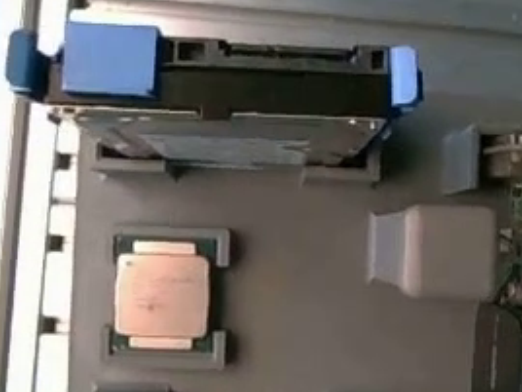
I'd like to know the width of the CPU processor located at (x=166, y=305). 4.7 cm.
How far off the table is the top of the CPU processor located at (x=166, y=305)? 2.5 cm.
